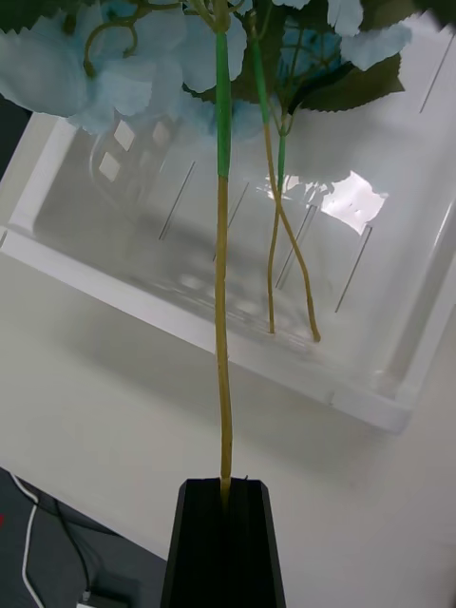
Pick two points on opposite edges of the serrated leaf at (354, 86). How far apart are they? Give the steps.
Physical span ~ 8.1 cm
Opposite edges: (301, 106), (398, 71)
Span in the image = sqrt((398 - 301)**2 + (106 - 71)**2) = 103 px
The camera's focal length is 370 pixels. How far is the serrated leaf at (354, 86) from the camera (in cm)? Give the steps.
Distance from the camera = focal length * physical span / span in the image = 370 * 8.1 / 103 = 29.1 cm
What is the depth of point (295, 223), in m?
0.305
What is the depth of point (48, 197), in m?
0.225
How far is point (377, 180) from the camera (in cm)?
30.0
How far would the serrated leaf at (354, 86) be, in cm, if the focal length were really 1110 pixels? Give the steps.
Distance from the camera = focal length * physical span / span in the image = 1110 * 8.1 / 103 = 87.3 cm
